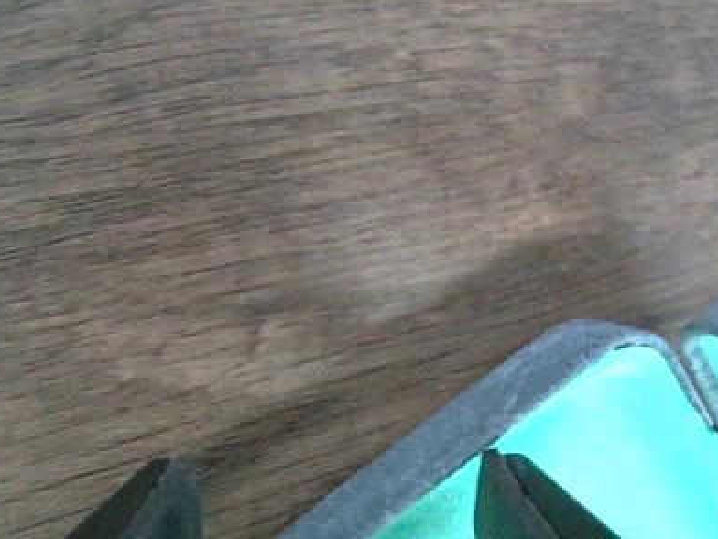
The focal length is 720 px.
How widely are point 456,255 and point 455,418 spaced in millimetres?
24

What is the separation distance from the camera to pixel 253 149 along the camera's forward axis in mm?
97

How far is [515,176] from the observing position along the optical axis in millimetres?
109

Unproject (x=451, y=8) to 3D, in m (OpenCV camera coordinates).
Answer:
(0.013, -0.038, 0.103)

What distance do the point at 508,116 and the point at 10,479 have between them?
3.36 inches

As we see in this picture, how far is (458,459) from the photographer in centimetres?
9.7

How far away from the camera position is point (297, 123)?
0.098 metres

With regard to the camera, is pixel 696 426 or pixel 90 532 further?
pixel 696 426

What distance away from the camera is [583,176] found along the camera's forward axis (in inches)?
4.43

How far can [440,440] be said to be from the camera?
0.103m

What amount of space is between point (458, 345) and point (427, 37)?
0.046 meters

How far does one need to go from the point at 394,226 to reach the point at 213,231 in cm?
2.6

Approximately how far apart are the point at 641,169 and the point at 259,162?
62mm

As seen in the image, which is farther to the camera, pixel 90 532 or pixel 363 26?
pixel 363 26

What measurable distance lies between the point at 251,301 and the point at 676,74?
77 millimetres

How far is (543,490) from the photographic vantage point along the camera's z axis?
81 mm

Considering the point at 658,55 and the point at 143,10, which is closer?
the point at 143,10

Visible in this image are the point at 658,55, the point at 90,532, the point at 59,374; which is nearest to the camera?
the point at 90,532

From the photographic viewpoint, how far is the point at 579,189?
11.3 cm

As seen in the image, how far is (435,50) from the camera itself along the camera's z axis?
0.103m

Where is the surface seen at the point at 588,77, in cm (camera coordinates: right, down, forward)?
(3.6, -3.0, 11.1)

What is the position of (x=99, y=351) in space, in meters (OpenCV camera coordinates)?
(-0.034, 0.011, 0.093)

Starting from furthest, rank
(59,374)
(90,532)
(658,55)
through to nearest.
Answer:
(658,55)
(59,374)
(90,532)
